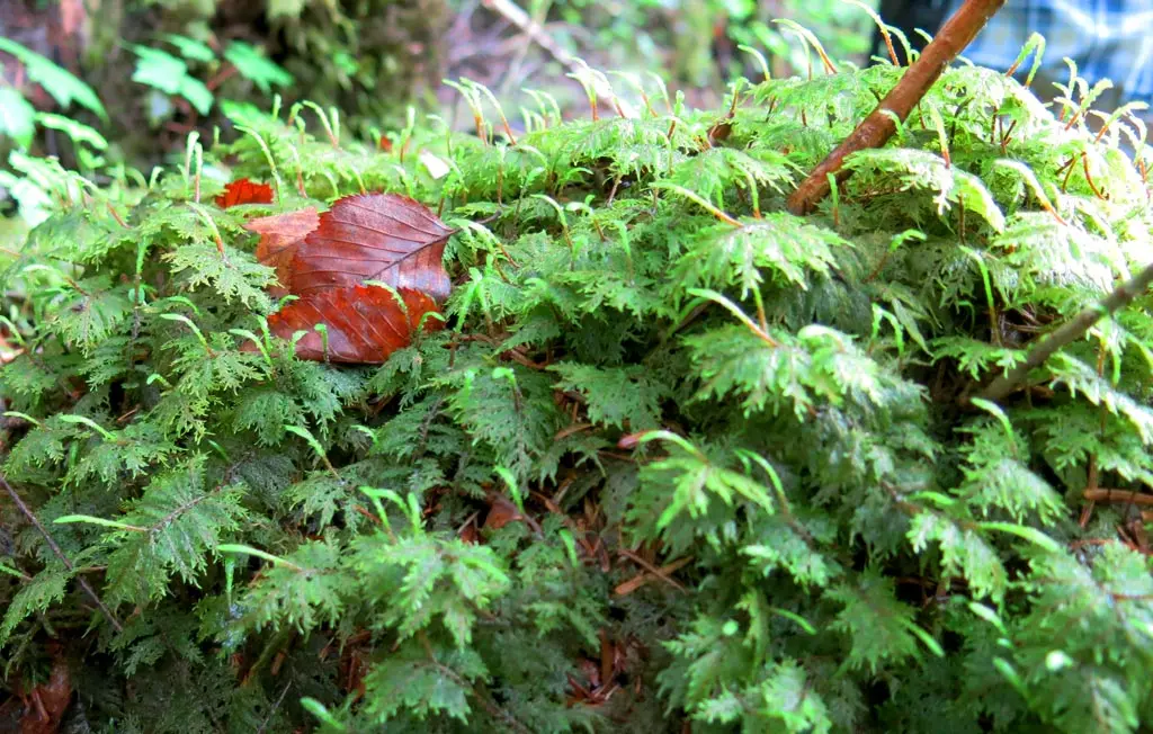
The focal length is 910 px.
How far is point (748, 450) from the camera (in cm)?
22.2
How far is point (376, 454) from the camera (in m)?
0.259
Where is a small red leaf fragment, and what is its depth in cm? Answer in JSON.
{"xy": [354, 323], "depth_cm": 27.1}
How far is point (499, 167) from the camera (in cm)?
30.2
